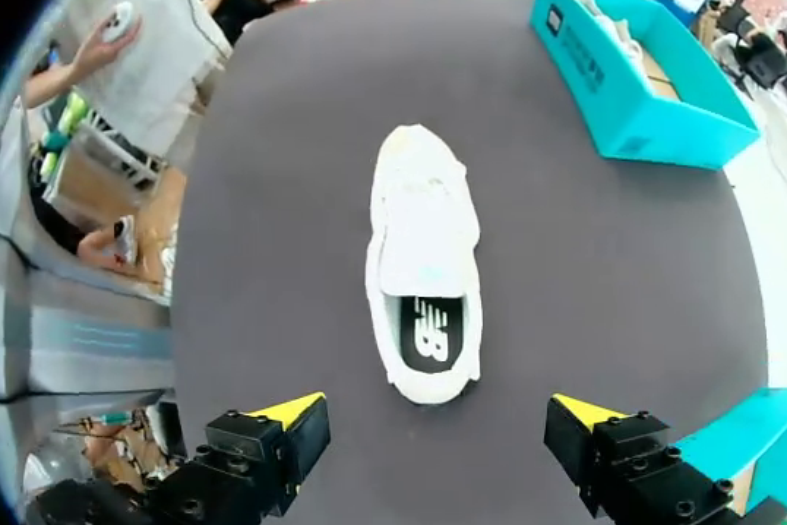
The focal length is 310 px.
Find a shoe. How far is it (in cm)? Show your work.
Location: (423, 263)
Opposite edges: (366, 265), (475, 263)
Size in pixels = sqrt((475 - 366)^2 + (265 - 263)^2) = 109 px
Physical size: about 9.1 cm
Depth = focal length * physical size / size in pixels = 310 * 9.1 / 109 = 25.9 cm
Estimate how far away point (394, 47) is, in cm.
40.5
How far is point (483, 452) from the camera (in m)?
0.298
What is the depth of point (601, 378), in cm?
31.1
